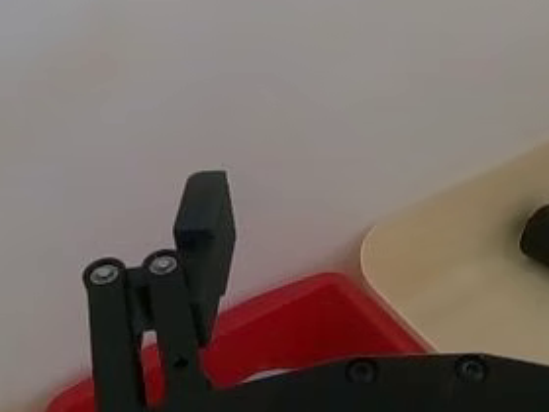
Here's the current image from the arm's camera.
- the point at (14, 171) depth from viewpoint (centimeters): 36.2
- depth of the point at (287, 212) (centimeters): 47.3
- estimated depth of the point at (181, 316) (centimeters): 15.3
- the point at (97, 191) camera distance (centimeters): 39.2
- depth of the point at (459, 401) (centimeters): 11.6
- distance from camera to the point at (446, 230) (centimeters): 55.7
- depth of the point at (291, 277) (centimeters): 50.4
